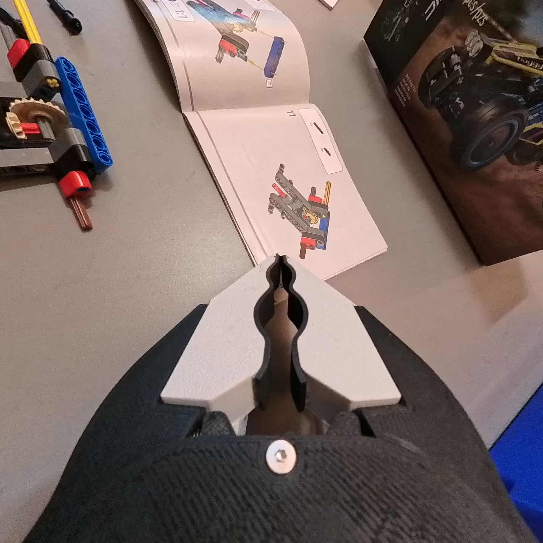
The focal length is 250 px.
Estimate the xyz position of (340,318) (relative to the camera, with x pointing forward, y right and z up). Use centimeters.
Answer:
(8.7, 2.5, -1.7)

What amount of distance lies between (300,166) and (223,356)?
154mm

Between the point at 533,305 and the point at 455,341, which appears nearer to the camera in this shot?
the point at 455,341

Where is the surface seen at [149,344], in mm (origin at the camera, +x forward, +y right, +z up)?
(124, -59, -35)

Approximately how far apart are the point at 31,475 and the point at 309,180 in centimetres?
20.7

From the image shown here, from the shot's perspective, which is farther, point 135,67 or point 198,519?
point 135,67

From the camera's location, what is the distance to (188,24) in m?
0.16

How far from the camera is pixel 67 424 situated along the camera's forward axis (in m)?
0.11

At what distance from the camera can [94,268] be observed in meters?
0.13

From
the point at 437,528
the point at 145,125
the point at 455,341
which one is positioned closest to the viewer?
the point at 437,528

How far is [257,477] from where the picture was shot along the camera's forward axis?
45 mm

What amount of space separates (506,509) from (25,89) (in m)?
0.22

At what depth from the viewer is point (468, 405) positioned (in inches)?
6.75

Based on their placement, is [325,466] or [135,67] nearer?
[325,466]

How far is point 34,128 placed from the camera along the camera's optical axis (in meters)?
0.13

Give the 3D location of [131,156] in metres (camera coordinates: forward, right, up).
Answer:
(0.150, -0.079, 0.065)

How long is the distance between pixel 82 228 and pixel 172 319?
6.3 centimetres

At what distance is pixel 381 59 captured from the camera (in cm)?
24.9

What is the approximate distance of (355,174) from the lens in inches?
8.06

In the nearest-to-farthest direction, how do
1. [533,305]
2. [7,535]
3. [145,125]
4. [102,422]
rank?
1. [102,422]
2. [7,535]
3. [145,125]
4. [533,305]

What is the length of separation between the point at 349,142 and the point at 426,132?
0.08 metres

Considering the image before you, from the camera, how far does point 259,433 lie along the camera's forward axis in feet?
0.41
